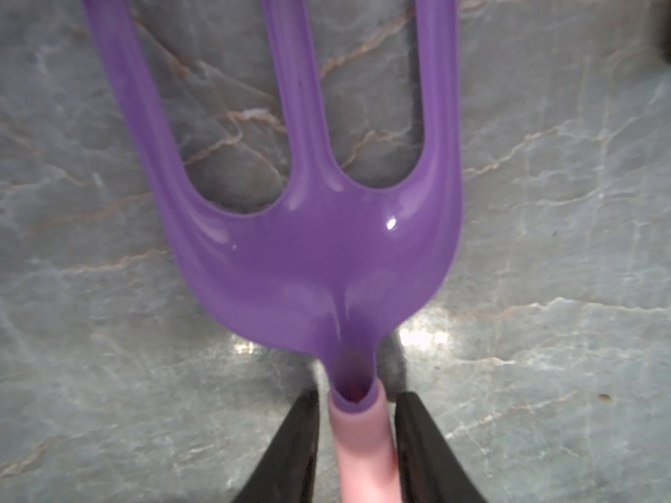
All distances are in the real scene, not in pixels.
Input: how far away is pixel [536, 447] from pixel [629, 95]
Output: Estimated: 12.3cm.
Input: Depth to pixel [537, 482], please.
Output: I'd say 12.2cm.
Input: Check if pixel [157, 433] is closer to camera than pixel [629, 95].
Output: No
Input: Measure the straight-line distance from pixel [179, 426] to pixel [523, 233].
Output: approx 12.3cm
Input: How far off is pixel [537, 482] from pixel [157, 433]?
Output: Around 15.6cm.
